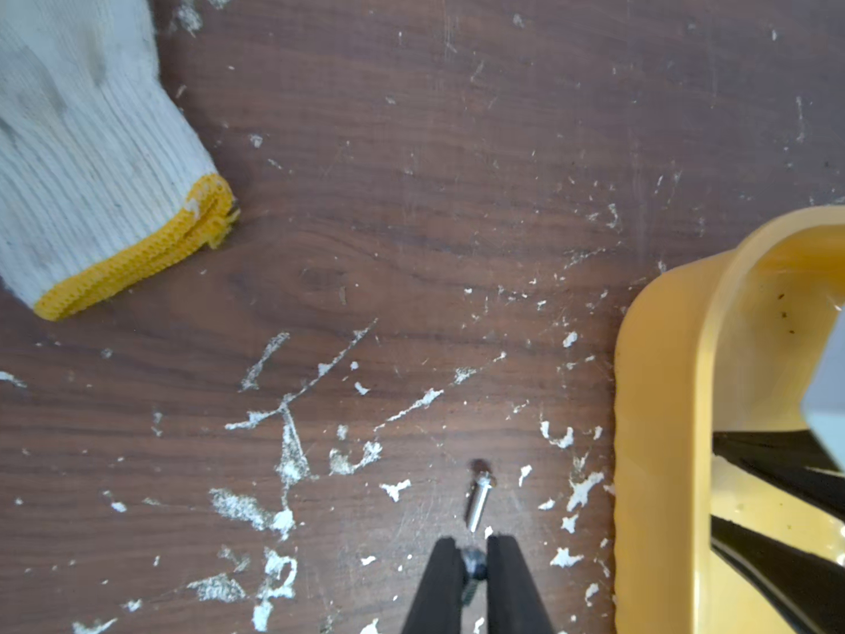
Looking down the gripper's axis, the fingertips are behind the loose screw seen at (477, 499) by 5.6 cm.
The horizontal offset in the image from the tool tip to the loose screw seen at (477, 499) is 0.5 cm to the right.
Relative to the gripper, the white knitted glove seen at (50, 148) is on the left.
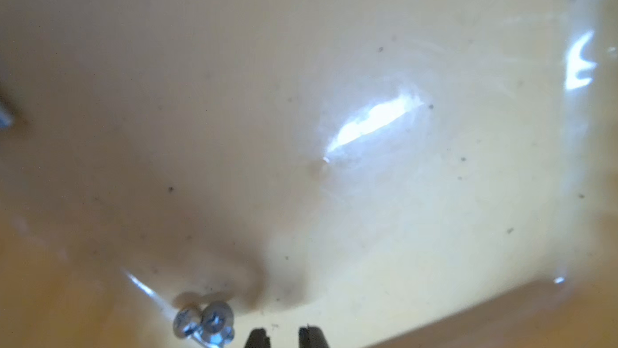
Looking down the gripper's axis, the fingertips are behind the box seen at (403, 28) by 0.7 cm.
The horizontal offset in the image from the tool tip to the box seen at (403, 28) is 2.6 cm to the right.
